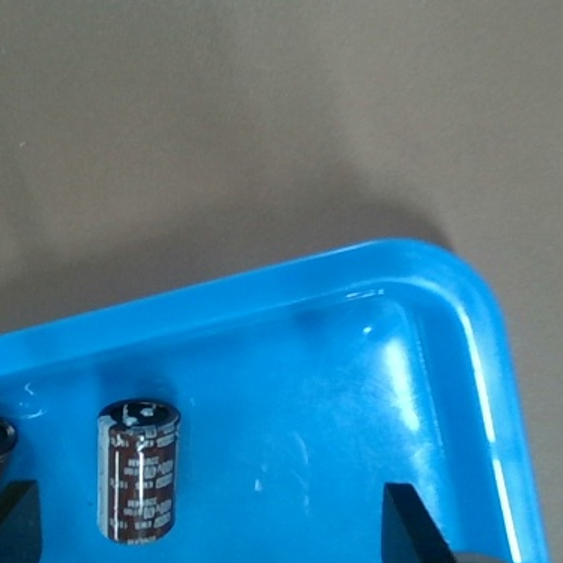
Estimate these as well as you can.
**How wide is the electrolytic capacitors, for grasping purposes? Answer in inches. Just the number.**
1.1

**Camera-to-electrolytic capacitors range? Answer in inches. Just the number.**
8.0

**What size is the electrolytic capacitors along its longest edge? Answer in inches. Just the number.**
2.0

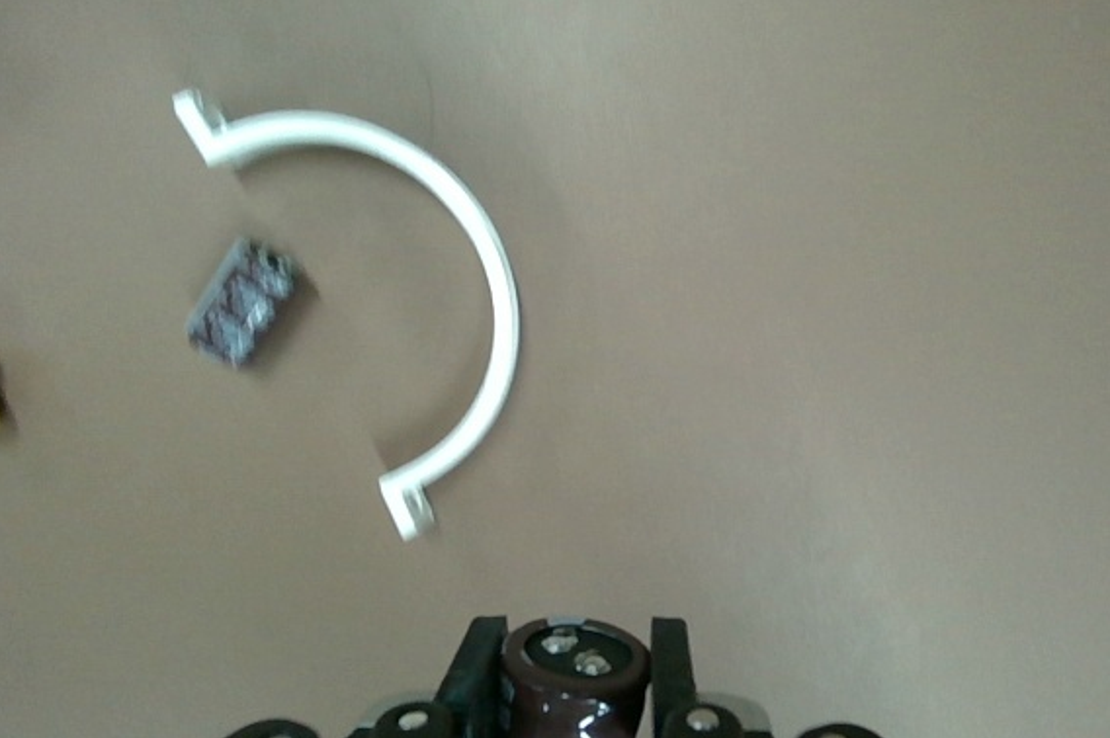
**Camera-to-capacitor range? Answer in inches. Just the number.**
5.2

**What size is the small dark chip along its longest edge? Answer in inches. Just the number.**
2.0

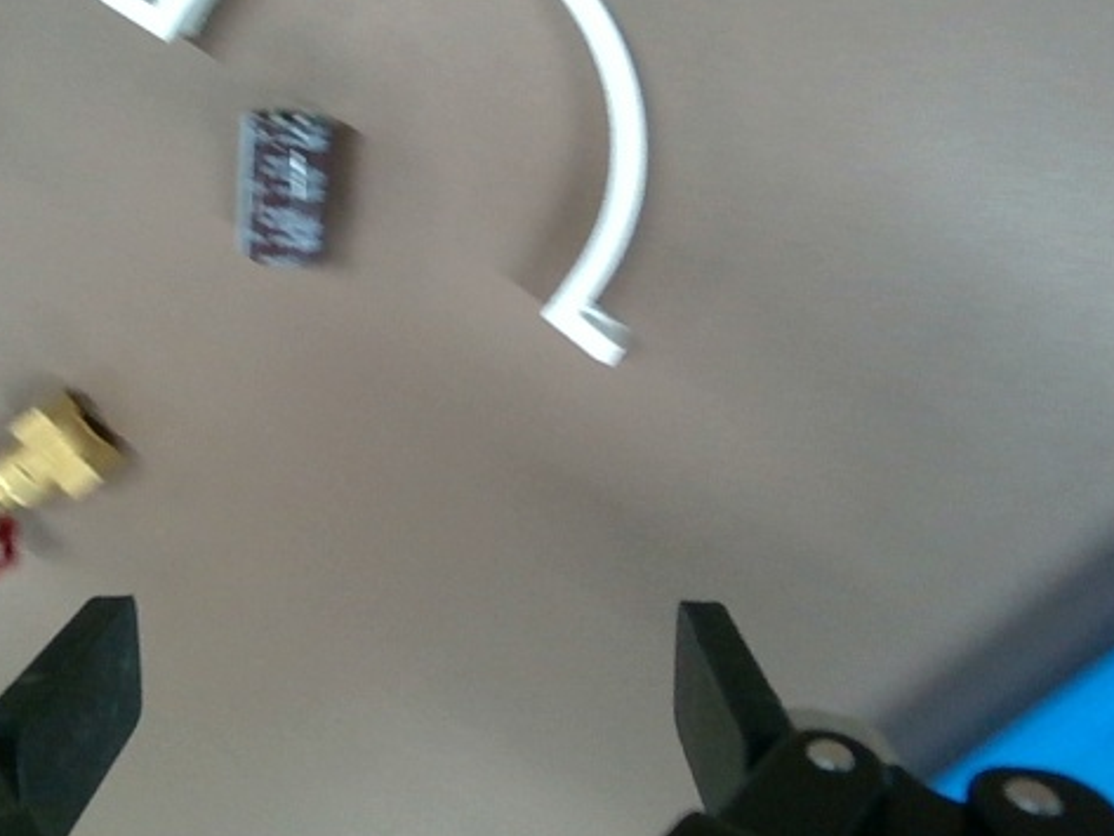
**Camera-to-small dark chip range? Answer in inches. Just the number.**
11.3

